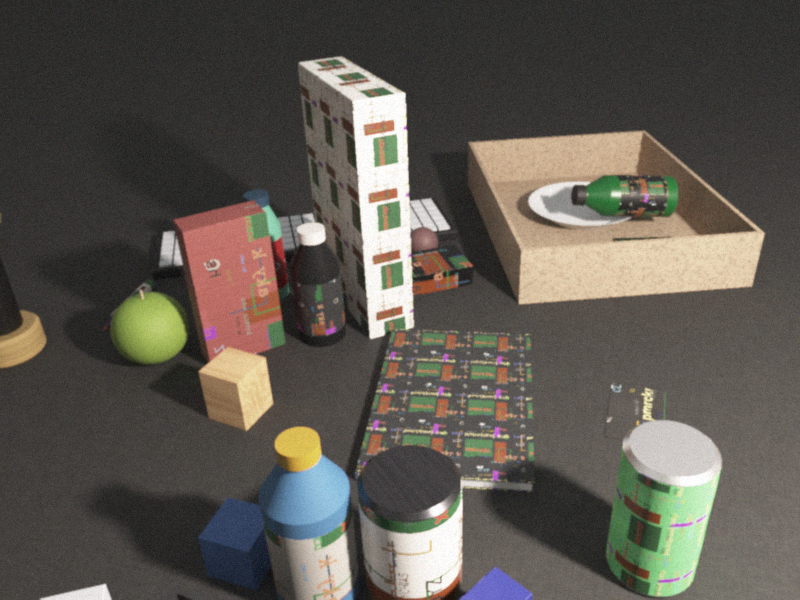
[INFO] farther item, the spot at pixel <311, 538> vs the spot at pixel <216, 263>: the spot at pixel <216, 263>
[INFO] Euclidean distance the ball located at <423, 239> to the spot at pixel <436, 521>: 0.565 m
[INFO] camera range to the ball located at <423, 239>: 1.008 m
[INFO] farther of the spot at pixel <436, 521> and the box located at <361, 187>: the box located at <361, 187>
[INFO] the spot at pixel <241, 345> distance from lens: 0.831 m
